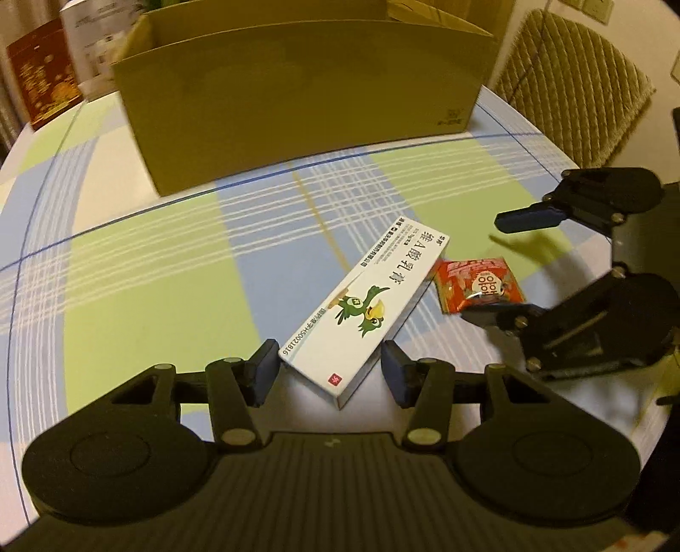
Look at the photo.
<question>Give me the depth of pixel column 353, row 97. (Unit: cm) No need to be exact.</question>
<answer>That's 24 centimeters.</answer>
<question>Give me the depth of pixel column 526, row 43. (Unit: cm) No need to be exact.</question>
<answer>That's 59 centimeters.</answer>
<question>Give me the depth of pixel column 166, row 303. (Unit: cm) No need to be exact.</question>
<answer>That's 19 centimeters.</answer>
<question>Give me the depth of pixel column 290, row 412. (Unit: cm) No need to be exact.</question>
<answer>That's 16 centimeters.</answer>
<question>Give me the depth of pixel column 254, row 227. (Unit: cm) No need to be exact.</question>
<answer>That's 23 centimeters.</answer>
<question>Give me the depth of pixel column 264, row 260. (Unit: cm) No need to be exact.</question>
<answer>That's 22 centimeters.</answer>
